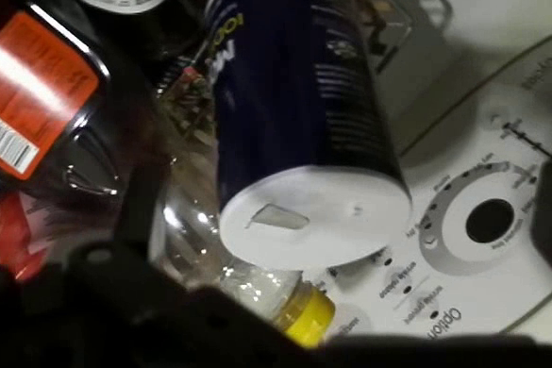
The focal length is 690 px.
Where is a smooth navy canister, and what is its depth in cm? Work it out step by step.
Location: (309, 184)
Edges: (216, 119), (378, 105)
Size in the image = sqrt((378 - 216)**2 + (119 - 105)**2) = 163 px
Actual size ~ 7.4 cm
Distance = focal length * actual size / size in the image = 690 * 7.4 / 163 = 31.3 cm
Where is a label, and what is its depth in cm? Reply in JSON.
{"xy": [20, 85], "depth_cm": 34.0}
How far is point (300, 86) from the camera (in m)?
0.304
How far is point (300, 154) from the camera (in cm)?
28.4
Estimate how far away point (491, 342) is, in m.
0.098
